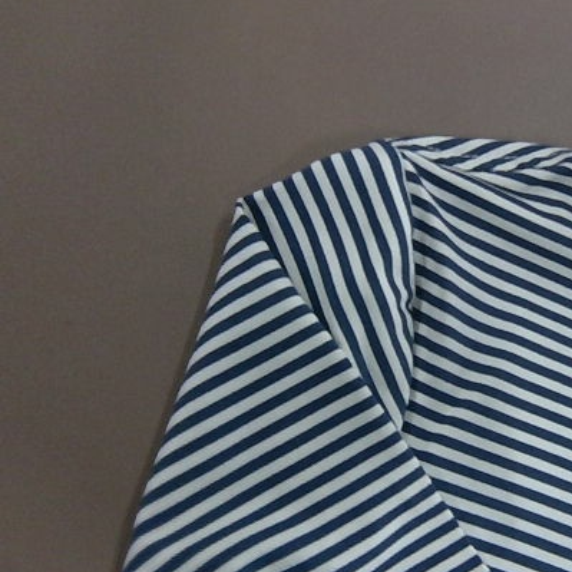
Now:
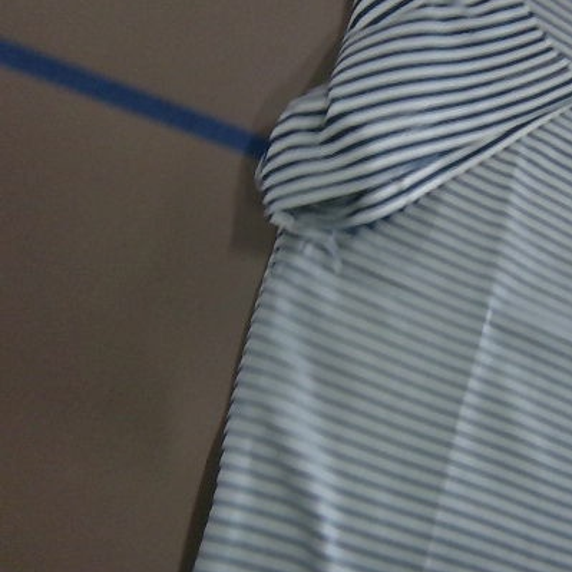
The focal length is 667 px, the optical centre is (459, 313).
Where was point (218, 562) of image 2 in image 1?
out of view
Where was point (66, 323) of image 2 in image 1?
out of view
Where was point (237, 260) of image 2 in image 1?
out of view
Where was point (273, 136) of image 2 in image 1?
out of view
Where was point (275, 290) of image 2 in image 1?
out of view
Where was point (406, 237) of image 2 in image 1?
out of view
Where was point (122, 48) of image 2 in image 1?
out of view
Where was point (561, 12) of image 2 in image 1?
[497, 471]
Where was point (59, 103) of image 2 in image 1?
out of view
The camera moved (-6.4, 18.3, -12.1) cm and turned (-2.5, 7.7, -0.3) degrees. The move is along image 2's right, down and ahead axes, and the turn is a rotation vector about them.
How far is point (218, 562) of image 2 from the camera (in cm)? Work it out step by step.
In image 1: out of view, so can't triangulate
Depth: about 23.1 cm
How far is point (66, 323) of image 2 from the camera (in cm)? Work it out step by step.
In image 1: out of view, so can't triangulate
Depth: about 22.4 cm
